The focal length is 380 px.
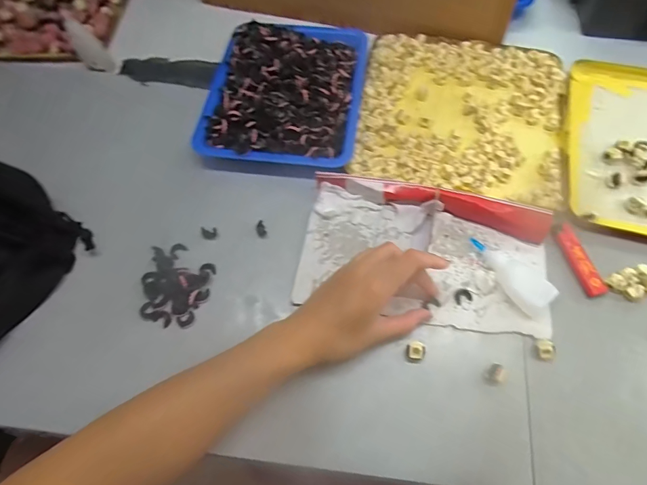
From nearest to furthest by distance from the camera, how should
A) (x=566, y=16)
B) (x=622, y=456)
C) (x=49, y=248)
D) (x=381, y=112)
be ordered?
(x=622, y=456) < (x=49, y=248) < (x=381, y=112) < (x=566, y=16)

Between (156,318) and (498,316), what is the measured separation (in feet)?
1.022

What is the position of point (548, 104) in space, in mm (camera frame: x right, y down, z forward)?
(267, -163, 427)

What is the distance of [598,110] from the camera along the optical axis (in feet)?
1.375

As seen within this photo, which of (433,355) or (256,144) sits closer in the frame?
(433,355)

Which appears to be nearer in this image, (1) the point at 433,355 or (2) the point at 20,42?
(1) the point at 433,355

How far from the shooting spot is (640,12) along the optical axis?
464mm

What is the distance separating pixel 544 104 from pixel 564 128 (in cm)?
4.2

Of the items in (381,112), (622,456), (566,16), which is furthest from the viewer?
(566,16)

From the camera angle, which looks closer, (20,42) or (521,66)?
(521,66)

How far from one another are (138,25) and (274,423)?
58.5 cm

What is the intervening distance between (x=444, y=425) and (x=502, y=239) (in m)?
0.186

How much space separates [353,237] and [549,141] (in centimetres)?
25.8

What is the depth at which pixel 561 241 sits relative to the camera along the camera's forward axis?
356 millimetres

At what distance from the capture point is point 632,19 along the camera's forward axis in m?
0.473

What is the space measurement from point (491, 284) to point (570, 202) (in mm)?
128

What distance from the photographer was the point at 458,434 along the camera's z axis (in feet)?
1.015

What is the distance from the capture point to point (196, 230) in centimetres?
40.3

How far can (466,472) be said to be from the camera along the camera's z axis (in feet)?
0.975

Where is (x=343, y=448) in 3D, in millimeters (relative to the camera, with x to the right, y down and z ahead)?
(17, 168, 313)

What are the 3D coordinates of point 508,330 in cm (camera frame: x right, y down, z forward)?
(17.0, 8.0, 33.3)

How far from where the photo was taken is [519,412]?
30.5 centimetres

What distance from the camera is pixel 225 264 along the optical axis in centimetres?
38.5
